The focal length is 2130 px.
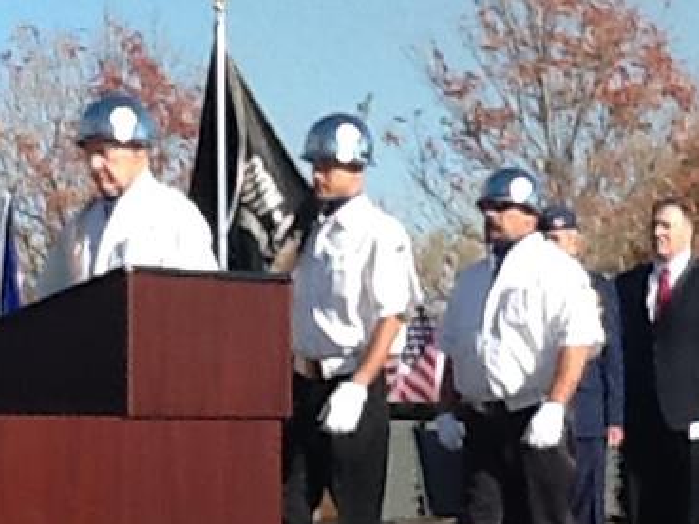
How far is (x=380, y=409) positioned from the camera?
6666mm

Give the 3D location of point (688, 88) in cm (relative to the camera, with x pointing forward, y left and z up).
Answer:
(2827, -447, 229)

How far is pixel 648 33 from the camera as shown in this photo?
2794 cm

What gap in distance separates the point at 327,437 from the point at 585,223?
69.6ft

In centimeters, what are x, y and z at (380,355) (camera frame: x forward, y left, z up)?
(648, -10, -29)

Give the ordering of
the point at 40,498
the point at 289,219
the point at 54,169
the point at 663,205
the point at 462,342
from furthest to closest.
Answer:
the point at 54,169, the point at 289,219, the point at 663,205, the point at 462,342, the point at 40,498

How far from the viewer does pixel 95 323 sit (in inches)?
171

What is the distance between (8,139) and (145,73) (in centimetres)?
234

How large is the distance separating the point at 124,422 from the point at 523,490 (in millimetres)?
2955

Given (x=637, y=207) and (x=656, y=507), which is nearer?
(x=656, y=507)

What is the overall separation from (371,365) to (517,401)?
67 centimetres

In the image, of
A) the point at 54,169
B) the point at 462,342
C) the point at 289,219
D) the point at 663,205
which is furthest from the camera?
the point at 54,169

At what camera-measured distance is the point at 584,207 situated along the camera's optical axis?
2769 centimetres

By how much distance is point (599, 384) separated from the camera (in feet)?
30.3

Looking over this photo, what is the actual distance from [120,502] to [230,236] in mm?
7761

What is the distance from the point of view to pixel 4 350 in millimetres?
4741

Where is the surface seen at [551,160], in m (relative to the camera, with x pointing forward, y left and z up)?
(27.51, -2.60, 1.30)

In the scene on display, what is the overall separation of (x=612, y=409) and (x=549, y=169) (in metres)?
18.2

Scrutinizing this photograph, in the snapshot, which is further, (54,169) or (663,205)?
(54,169)

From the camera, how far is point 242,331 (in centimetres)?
444

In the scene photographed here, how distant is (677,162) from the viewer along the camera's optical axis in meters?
28.3

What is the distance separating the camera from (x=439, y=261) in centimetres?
3294

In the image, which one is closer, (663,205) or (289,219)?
(663,205)
